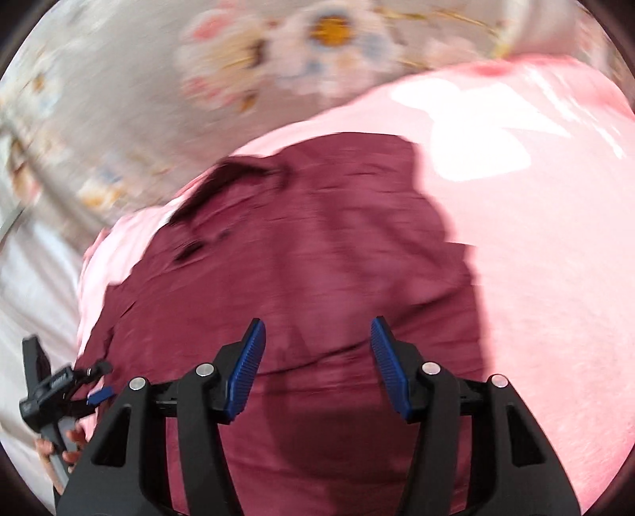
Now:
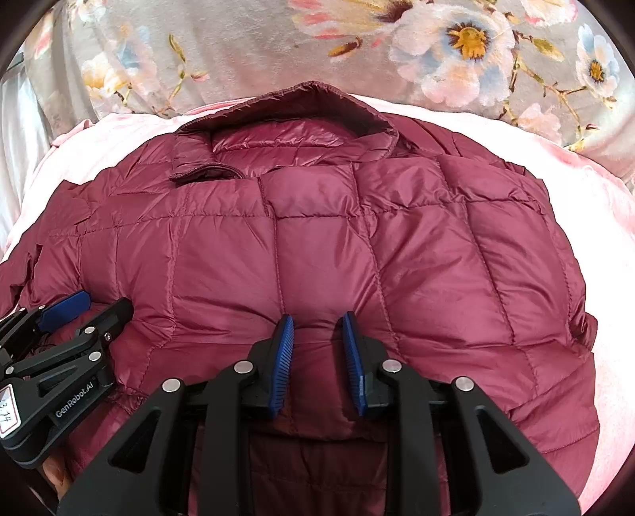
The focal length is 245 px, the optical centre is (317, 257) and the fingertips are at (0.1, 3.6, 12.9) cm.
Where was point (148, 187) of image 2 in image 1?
[165, 268]
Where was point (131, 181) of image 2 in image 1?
[154, 268]
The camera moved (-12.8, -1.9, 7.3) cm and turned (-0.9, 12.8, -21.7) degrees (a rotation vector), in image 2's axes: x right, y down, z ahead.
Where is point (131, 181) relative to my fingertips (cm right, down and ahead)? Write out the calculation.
Match in image 1: (154, 268)
Lens distortion: large, but it mostly cancels out here
Without the rotation = (154, 268) rotated by (0.9, -12.8, 21.7) degrees = (71, 181)
Shift in x = 71 − 131 = -60 px
Pixels from centre = 71 − 317 = -246 px
Depth = (focal length × move right − pixels from centre × move ahead) / shift = (245 × (-12.8) − (-246) × 7.3) / (-60) = (-3136 − (-1795.8)) / (-60) = -1340.2 / (-60) = 22.3 cm
Right of the camera ≈ -22.6 cm
Down from the camera ≈ -9.2 cm
From the fingertips = (right, down, depth) − fingertips = (-22.6, -9.2, 22.3) − (0.1, 3.6, 12.9) = (-22.7, -12.8, 9.4) cm
Between the fingers? no
